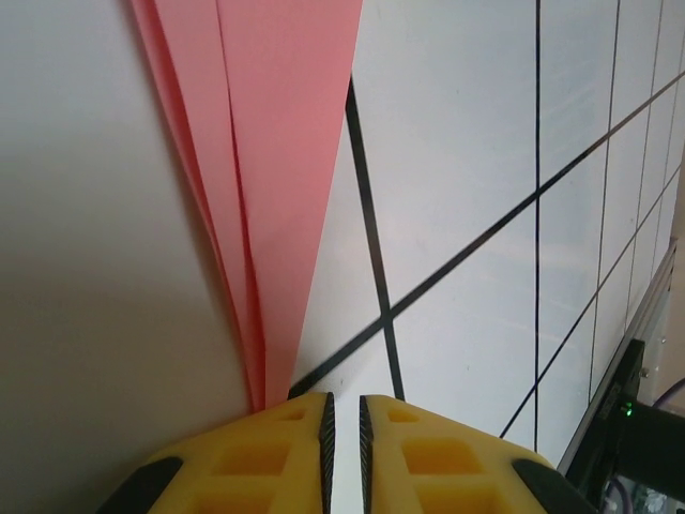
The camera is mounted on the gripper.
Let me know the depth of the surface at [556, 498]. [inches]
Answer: Maybe 2.2 inches.
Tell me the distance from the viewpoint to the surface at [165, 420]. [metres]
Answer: It's 0.070 metres away.
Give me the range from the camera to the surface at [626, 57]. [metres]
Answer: Looks like 0.230 metres.
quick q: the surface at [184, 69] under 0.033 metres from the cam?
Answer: No.
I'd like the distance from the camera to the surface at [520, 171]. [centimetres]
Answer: Around 15.5 centimetres.
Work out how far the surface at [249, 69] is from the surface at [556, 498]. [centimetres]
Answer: Just about 7.7 centimetres.
